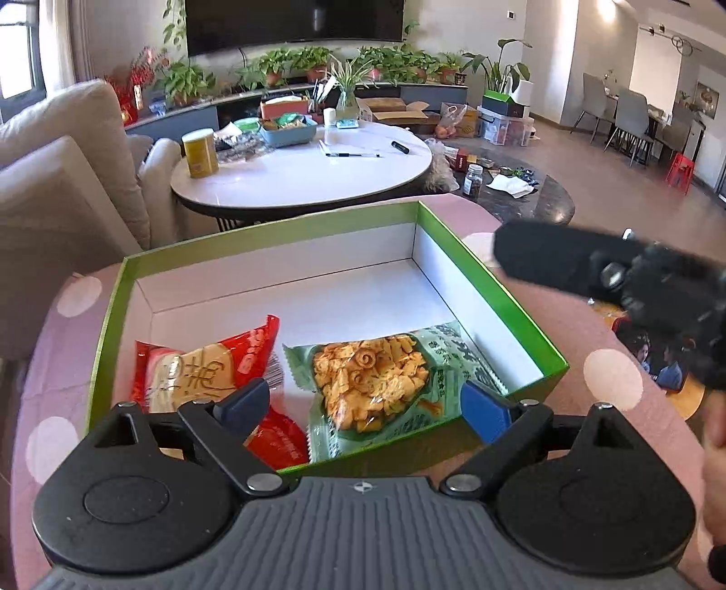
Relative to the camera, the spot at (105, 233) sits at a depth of 15.4 in.
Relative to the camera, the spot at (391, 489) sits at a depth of 2.4 in.
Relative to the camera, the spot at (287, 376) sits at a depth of 8.8 in.
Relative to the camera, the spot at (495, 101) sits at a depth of 86.6 in.
